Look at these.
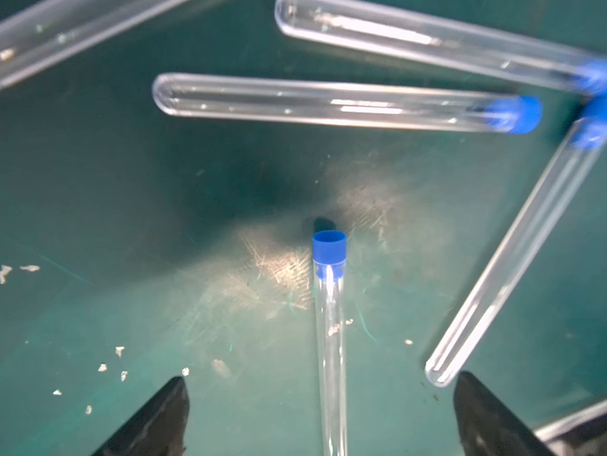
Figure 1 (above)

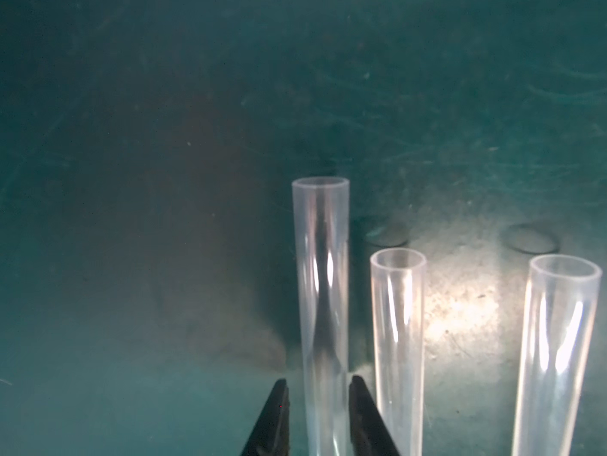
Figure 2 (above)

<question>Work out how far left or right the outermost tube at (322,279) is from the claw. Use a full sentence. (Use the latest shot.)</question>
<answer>Laterally, the outermost tube at (322,279) lies away from the gripper tips by 0.1 cm right.</answer>
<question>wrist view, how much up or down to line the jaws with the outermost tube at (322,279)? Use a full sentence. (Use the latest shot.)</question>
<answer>For the arm to point straight at the outermost tube at (322,279), its up/down shift in the gripper's own frame is 3.0 cm up.</answer>
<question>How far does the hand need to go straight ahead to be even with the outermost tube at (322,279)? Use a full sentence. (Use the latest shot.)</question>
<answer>Ignoring sideways offset, the outermost tube at (322,279) is ahead of the fingertips along the approach axis by 0.8 cm.</answer>
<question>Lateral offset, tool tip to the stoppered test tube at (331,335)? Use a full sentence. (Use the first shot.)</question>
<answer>Taken left-right from the claw, the stoppered test tube at (331,335) is located 0.5 cm right.</answer>
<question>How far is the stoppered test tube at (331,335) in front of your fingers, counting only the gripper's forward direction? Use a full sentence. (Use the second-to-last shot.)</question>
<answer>Projected onto the approach axis, the distance from the fingertips to the stoppered test tube at (331,335) comes to 5.2 cm.</answer>
